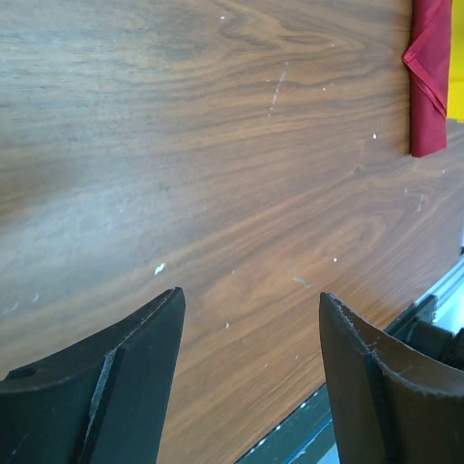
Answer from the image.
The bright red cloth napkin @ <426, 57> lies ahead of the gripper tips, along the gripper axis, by 34 cm.
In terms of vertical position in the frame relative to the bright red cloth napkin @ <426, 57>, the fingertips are further down.
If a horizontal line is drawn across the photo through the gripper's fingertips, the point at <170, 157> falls above it.
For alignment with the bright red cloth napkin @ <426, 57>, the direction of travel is right.
